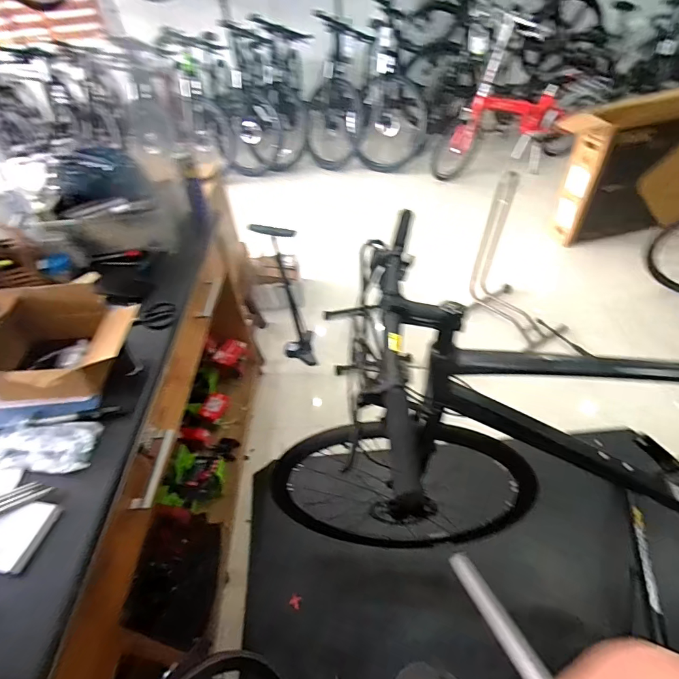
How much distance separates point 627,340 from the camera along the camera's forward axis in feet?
7.271

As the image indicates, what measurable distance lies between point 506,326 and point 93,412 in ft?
6.133

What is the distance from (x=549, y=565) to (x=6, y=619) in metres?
1.681

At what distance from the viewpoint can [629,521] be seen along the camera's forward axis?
140.7 cm

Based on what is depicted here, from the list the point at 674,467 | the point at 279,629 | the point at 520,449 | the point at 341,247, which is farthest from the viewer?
the point at 341,247

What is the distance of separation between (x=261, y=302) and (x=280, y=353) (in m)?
0.307

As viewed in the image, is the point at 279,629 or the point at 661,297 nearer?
the point at 279,629

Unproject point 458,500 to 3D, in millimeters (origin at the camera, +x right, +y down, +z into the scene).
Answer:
(462, 624, 1588)

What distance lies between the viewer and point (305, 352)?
204.7cm

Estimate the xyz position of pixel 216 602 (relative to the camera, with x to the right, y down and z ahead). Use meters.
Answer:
(-0.375, 0.801, 1.253)

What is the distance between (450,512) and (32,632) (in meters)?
1.323

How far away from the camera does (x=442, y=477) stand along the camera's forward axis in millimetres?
1601

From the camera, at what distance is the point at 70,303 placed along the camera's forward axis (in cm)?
101.0

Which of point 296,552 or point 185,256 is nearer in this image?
point 185,256

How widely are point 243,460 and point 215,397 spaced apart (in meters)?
0.286

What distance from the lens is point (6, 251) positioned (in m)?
1.078

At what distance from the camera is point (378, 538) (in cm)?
124.3

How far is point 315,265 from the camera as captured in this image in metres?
2.478

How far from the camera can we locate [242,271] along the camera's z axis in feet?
6.700

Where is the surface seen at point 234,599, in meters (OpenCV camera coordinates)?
(-0.374, 0.925, 1.468)

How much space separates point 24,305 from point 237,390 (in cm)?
92.4

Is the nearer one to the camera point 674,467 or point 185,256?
point 674,467

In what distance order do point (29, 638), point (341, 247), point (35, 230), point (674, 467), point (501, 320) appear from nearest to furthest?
point (29, 638), point (674, 467), point (35, 230), point (501, 320), point (341, 247)
